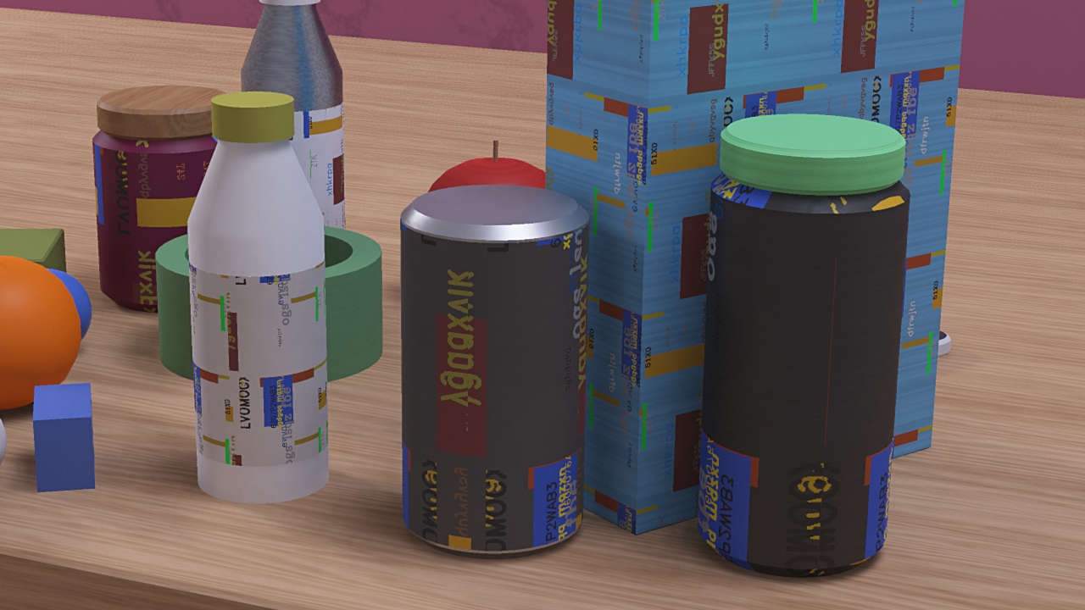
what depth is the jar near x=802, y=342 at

665mm.

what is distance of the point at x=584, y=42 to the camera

704mm.

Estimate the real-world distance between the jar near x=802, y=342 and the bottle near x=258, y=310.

201mm.

